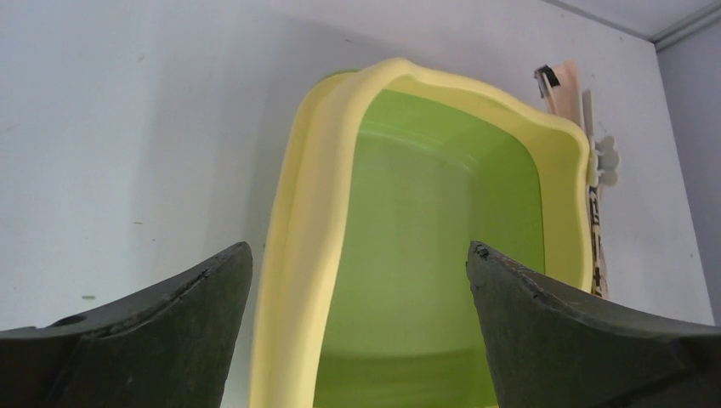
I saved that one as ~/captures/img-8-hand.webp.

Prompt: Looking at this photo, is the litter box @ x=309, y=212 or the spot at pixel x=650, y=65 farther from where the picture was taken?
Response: spot at pixel x=650, y=65

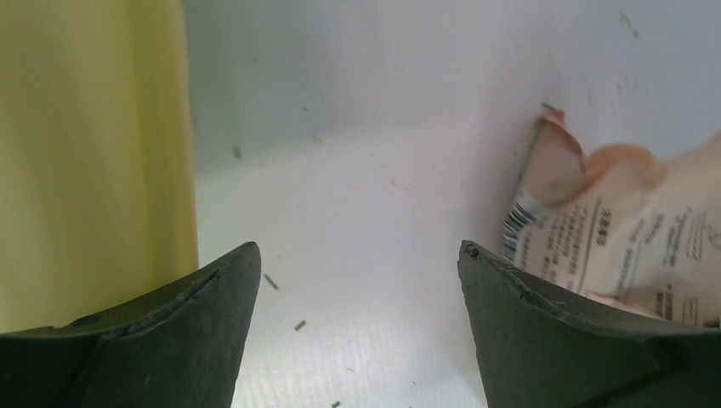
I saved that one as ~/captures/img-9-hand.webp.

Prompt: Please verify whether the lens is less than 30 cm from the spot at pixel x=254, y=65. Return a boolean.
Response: True

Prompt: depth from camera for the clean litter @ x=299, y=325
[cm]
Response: 20.9

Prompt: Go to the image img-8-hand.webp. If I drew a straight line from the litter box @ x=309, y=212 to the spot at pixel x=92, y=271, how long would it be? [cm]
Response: 19.1

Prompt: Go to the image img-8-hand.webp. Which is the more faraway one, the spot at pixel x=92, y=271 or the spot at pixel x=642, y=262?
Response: spot at pixel x=642, y=262

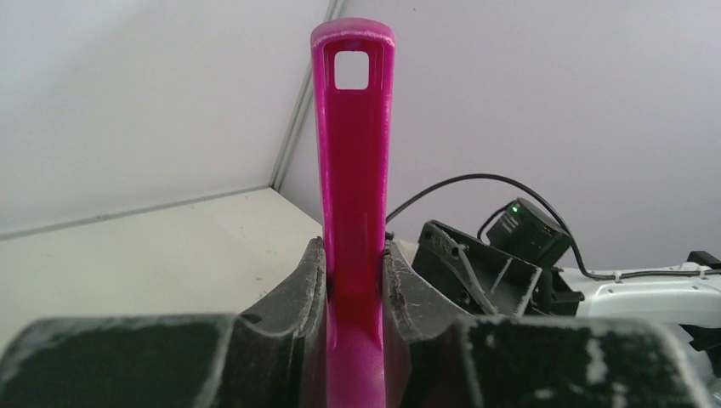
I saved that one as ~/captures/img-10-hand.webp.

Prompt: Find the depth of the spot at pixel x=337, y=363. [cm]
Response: 13.7

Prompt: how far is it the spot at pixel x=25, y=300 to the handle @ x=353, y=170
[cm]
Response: 59.8

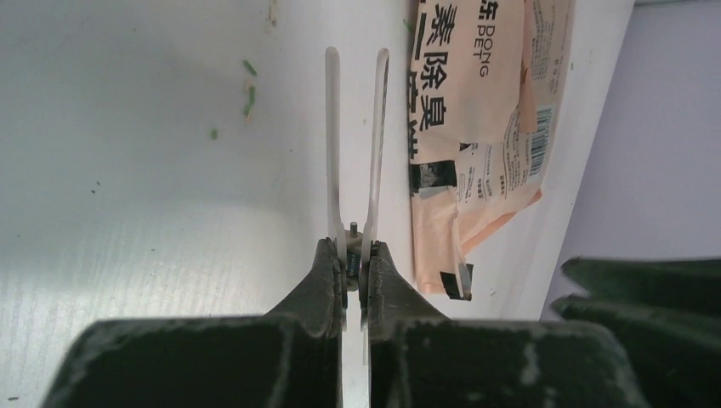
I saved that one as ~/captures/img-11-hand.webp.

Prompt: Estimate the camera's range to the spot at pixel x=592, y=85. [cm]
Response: 60.0

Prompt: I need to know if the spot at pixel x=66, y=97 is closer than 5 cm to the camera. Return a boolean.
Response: False

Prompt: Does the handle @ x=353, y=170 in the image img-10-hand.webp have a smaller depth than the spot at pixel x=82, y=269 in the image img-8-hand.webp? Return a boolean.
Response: True

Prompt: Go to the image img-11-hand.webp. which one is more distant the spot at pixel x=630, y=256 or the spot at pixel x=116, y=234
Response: spot at pixel x=630, y=256

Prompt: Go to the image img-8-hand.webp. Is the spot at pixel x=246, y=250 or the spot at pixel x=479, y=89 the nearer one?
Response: spot at pixel x=246, y=250

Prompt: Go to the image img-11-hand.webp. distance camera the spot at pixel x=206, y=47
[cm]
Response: 13.4

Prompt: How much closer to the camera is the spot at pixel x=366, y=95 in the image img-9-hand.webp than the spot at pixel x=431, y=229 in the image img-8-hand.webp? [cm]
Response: 22.0

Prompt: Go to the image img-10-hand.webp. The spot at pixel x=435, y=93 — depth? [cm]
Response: 80.3

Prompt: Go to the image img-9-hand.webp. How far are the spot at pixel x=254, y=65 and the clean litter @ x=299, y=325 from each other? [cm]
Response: 14.3

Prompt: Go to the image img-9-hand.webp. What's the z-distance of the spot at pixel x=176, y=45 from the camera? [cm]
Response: 16.9

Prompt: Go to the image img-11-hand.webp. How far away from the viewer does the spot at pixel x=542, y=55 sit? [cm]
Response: 29.2

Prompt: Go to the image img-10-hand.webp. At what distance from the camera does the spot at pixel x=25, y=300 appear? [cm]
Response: 48.5

